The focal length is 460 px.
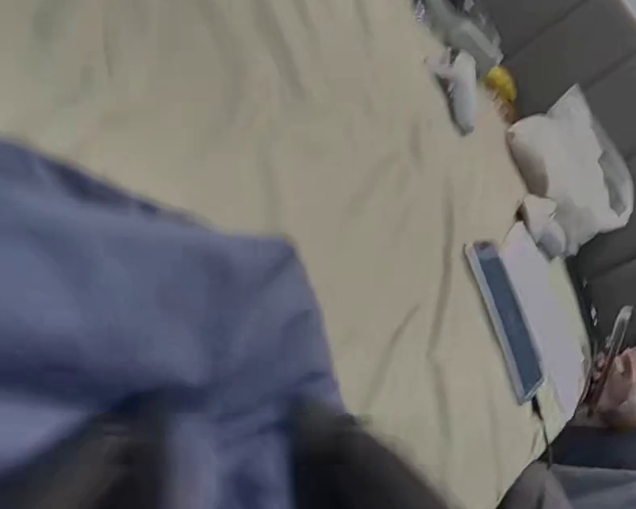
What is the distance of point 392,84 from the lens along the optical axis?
0.438 meters

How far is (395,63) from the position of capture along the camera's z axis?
478 millimetres

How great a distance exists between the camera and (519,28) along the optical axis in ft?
2.833

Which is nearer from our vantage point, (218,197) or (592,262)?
(218,197)

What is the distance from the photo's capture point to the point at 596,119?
0.763 m

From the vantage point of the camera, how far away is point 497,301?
0.407 meters

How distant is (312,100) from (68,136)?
187 millimetres

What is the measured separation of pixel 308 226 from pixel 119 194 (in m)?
0.113

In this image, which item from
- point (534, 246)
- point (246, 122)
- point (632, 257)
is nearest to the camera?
point (246, 122)

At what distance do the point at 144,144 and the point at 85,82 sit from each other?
0.125ft

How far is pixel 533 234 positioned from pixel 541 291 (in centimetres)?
8.7

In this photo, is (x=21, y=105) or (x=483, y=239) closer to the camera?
(x=21, y=105)

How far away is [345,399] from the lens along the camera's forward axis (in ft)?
0.718

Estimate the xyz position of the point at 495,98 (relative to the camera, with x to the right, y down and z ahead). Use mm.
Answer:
(353, -289, 817)

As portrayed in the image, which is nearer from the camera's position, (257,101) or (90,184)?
(90,184)

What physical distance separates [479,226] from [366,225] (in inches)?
8.29

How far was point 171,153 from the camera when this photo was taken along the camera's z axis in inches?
7.60

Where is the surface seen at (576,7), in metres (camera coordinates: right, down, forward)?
(0.564, -0.484, 0.775)

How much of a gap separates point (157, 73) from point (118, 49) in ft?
0.077

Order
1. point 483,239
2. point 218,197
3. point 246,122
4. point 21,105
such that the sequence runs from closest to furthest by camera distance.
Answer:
point 21,105 → point 218,197 → point 246,122 → point 483,239

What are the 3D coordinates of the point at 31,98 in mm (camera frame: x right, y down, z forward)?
(-110, -60, 146)

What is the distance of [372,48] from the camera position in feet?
1.459

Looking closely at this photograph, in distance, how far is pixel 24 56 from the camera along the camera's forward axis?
149 mm
